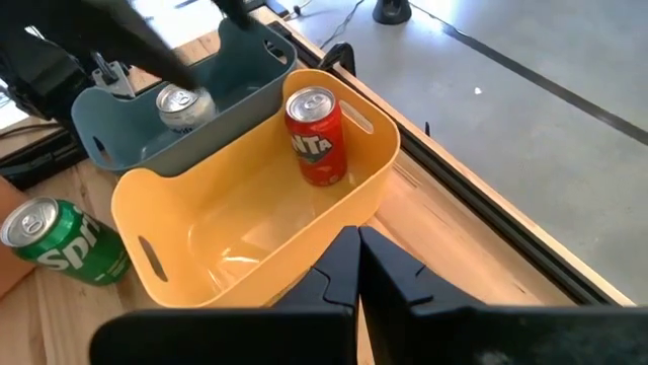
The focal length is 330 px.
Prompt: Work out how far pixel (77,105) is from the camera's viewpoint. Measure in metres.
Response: 0.410 m

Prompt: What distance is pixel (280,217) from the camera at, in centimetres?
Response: 43.0 cm

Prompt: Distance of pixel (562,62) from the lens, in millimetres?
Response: 1719 mm

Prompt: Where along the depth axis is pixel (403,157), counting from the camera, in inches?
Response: 18.1 in

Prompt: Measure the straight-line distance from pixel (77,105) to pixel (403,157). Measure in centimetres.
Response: 42.9 cm

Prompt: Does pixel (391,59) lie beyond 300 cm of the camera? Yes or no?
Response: no

